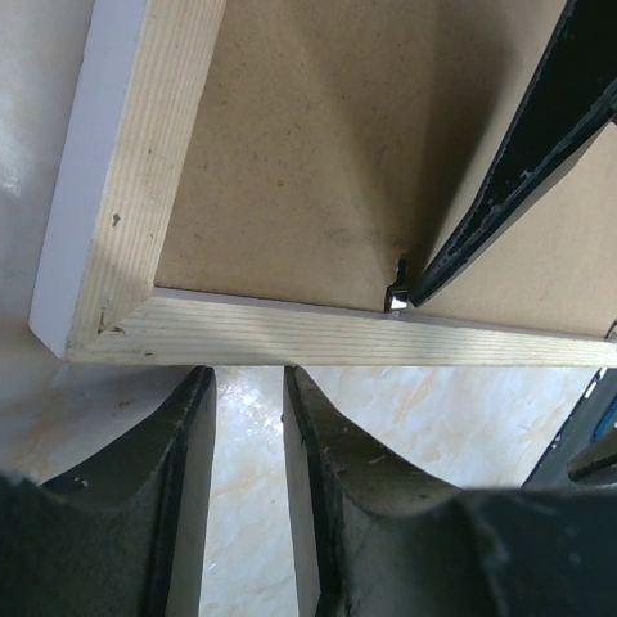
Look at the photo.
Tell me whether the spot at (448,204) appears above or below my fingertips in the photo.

above

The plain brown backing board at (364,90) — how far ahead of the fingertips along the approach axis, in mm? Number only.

48

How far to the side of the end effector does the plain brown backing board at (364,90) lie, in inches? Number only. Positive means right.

1.1

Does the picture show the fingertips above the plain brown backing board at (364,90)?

no

